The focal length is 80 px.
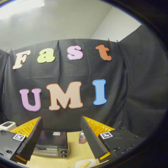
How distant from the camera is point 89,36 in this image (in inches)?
61.67

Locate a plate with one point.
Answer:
(77, 164)

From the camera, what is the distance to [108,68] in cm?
88.2

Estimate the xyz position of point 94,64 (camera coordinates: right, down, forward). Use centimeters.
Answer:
(12.4, -25.3, 85.5)

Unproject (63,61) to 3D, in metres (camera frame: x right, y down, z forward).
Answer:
(-0.212, -0.288, 0.809)

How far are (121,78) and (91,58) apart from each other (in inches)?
18.19

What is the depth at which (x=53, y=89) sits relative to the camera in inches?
28.21

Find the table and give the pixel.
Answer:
[75, 149]

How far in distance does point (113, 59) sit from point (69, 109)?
0.884m

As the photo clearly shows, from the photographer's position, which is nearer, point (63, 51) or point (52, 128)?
point (52, 128)

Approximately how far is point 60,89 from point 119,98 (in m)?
0.714

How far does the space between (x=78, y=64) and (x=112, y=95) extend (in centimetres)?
55.3

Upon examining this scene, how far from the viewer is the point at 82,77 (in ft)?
2.613

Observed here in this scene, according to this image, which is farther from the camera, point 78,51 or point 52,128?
point 78,51

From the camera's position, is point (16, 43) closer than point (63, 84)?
No

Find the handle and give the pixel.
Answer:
(39, 148)

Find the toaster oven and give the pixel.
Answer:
[52,143]

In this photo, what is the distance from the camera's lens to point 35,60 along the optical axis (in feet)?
2.502

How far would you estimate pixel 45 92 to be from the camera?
70.5 cm

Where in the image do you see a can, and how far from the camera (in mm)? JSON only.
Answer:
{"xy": [82, 138], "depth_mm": 455}

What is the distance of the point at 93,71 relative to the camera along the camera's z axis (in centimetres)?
83.4

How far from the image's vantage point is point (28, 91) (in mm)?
675
